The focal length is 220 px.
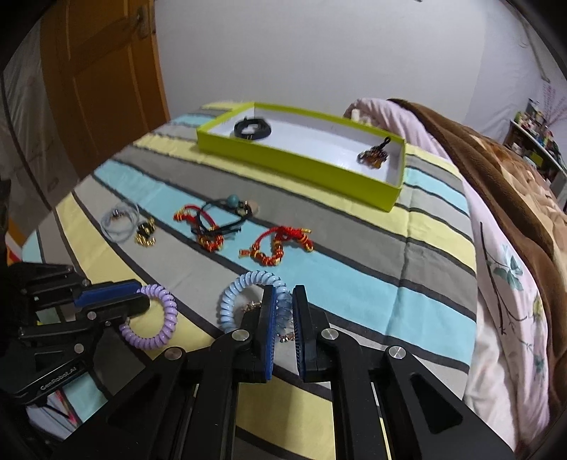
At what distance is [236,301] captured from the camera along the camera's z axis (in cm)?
15.2

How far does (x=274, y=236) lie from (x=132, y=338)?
5.73 inches

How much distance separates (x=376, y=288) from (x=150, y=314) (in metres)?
0.18

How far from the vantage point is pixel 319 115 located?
1.044 feet

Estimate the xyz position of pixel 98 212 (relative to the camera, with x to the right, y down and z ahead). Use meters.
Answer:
(-0.246, -0.034, 0.214)

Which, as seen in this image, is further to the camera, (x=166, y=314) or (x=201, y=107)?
(x=201, y=107)

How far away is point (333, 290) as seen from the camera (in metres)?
0.16

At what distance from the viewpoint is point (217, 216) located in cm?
20.8

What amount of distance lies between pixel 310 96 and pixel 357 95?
0.29m

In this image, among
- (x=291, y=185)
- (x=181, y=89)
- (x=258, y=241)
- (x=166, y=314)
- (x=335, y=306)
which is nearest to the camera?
(x=166, y=314)

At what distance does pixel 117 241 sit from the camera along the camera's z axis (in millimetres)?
185

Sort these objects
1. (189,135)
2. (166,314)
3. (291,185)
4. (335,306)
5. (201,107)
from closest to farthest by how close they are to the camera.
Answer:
(166,314) → (335,306) → (291,185) → (189,135) → (201,107)

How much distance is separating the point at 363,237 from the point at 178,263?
6.62 inches

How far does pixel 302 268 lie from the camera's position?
0.568 feet

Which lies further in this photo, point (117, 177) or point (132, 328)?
point (117, 177)

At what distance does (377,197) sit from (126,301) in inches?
9.56

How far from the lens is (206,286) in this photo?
0.16 metres

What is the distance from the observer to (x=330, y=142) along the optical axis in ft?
1.01

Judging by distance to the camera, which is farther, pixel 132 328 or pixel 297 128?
pixel 297 128

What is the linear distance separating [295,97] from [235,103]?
0.85m

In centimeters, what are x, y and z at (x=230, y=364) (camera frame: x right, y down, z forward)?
(-1.7, 4.2, 6.2)

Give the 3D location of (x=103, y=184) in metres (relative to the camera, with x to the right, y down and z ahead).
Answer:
(-0.284, -0.085, 0.253)

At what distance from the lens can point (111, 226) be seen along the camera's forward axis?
198 millimetres
